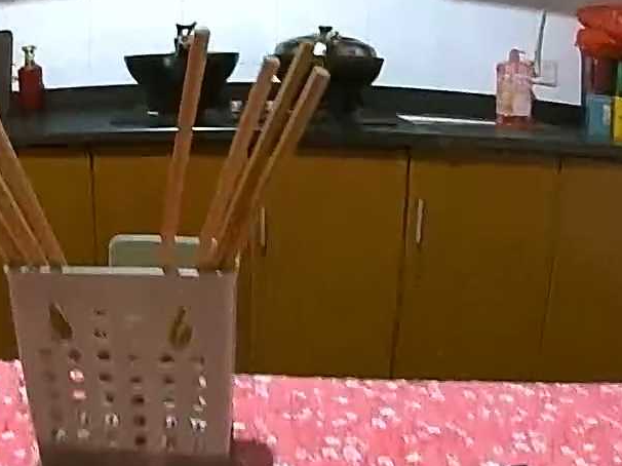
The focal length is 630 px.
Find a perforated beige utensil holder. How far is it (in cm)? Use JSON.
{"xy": [126, 352], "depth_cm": 35.9}
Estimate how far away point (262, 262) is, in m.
1.537
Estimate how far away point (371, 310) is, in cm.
157.9
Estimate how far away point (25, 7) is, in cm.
185.0
